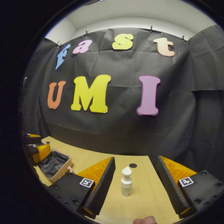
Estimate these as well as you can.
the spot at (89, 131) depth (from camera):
80.6 cm
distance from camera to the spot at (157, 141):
70.9 cm
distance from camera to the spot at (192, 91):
66.6 cm
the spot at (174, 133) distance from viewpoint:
68.1 cm
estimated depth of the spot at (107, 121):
75.5 cm
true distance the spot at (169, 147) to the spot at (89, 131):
67.2 cm
